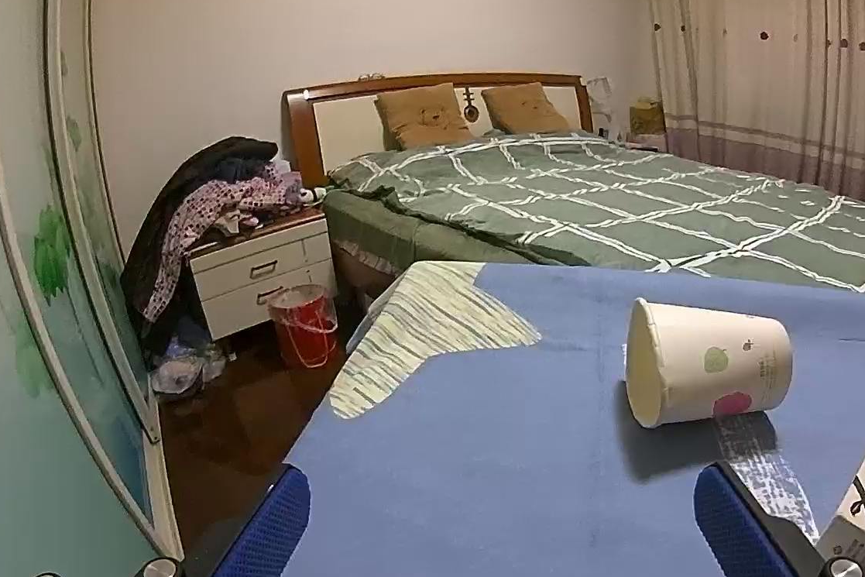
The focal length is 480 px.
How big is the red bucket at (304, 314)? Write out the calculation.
Real size ≈ 31.3 cm
Opposite edges: (294, 287), (319, 367)
Apparent size = √((319 − 294)² + (367 − 287)²) = 84 px
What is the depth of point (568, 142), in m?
2.319
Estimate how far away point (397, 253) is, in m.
1.435
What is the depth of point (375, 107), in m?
2.016
